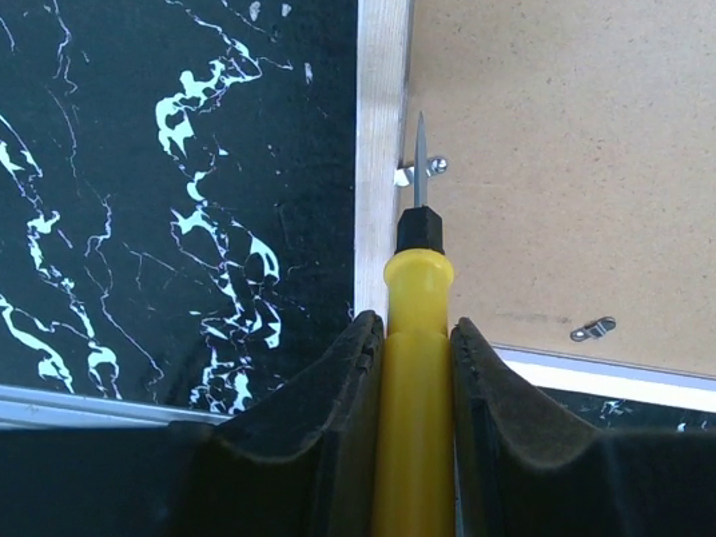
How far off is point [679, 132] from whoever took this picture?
19.4 centimeters

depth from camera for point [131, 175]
27.7 centimeters

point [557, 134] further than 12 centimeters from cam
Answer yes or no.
Yes

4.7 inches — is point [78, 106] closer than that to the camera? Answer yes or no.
No

